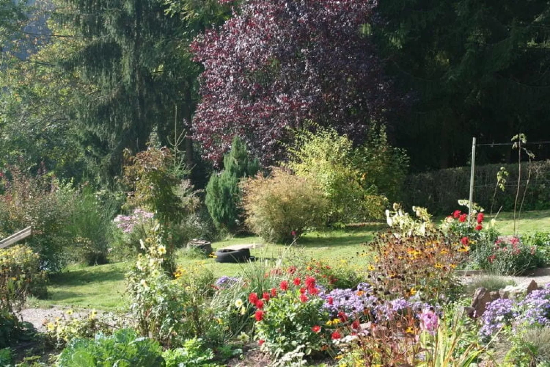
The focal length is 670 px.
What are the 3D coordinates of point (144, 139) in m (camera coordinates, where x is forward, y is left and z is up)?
(23.45, 4.61, 1.56)

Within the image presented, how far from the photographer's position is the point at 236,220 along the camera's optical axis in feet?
48.8

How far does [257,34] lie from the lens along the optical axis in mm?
15914

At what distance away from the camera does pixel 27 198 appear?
38.5ft

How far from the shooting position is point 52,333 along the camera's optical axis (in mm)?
5973

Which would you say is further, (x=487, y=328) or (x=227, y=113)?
(x=227, y=113)

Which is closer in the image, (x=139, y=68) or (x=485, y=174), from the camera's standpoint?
(x=485, y=174)

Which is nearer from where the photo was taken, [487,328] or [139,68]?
[487,328]

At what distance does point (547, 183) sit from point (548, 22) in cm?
449

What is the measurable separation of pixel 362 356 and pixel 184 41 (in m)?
19.2

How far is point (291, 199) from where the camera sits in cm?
1222

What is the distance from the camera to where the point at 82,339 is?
15.5 feet

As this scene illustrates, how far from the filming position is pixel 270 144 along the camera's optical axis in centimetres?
1577

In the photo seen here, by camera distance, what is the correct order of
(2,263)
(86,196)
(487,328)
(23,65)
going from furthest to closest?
(23,65) → (86,196) → (2,263) → (487,328)

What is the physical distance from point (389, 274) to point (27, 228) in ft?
14.6

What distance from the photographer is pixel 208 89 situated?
1802cm

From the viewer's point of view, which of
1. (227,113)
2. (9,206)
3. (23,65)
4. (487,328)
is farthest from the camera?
(23,65)

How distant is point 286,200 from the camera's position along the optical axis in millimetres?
12148

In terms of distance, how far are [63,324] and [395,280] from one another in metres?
2.90

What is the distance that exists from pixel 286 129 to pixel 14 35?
54.0ft

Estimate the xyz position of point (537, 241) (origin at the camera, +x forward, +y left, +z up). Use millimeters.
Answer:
(8844, -3489, -773)

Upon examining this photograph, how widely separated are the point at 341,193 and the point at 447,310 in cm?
833

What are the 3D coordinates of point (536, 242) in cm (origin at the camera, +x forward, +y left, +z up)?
(883, -347, -78)
